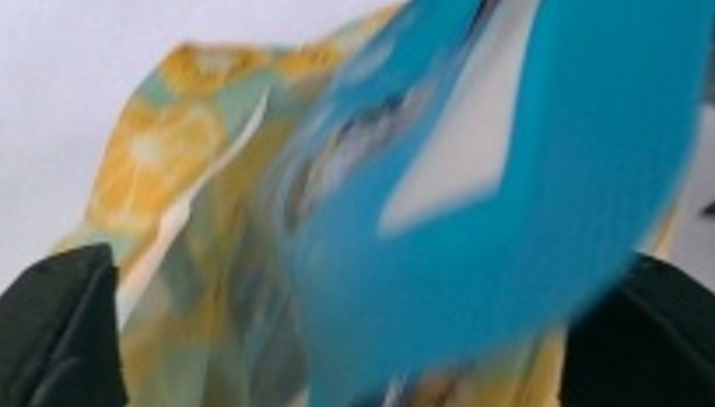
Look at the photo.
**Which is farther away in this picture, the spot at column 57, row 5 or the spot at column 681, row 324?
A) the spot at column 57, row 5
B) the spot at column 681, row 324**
A

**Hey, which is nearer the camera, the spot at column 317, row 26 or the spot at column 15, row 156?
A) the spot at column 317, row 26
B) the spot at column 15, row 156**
B

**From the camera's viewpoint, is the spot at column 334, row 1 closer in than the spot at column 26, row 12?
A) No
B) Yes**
A

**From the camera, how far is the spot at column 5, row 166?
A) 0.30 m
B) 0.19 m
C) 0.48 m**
A

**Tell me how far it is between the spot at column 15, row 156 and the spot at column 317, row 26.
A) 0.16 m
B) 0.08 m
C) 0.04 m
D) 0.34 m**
A

